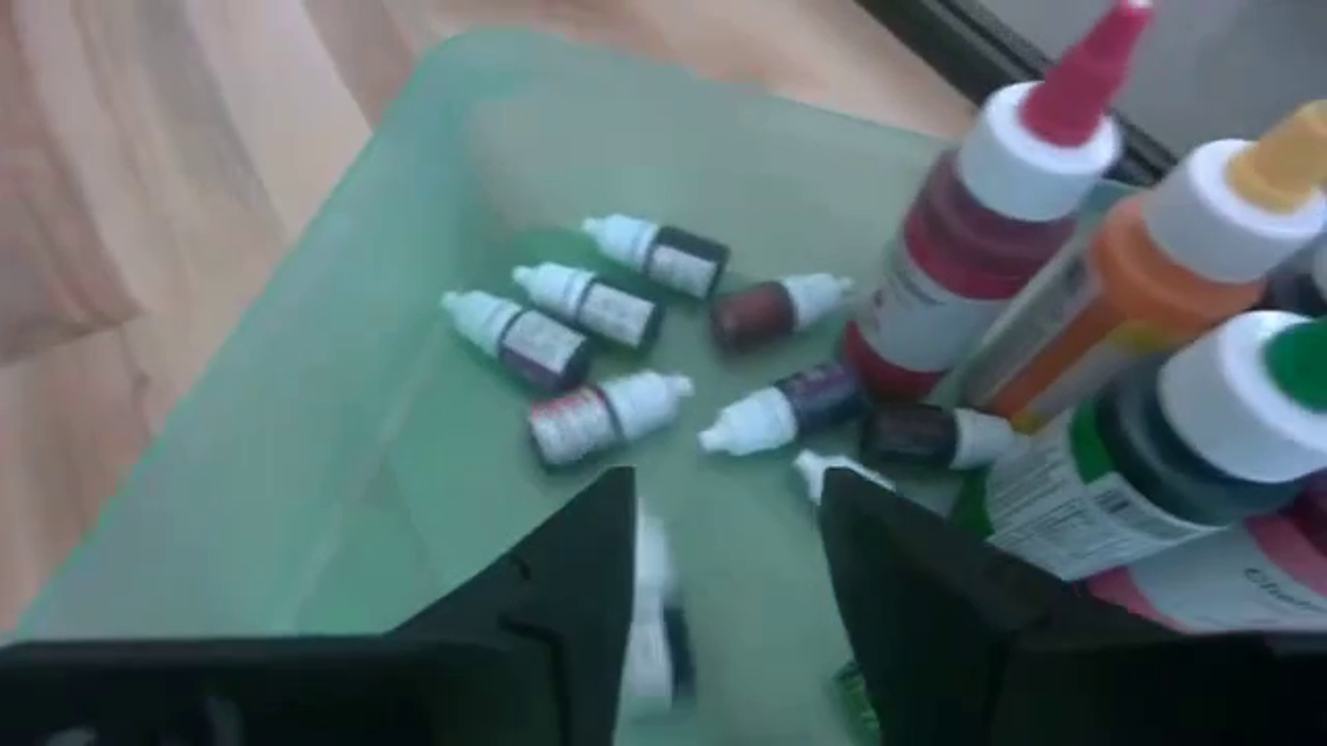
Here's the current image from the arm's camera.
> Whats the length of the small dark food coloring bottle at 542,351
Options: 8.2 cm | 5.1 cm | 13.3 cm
5.1 cm
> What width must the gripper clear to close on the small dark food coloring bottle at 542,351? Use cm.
1.7 cm
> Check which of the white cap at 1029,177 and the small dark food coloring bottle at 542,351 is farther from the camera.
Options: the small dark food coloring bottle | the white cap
the small dark food coloring bottle
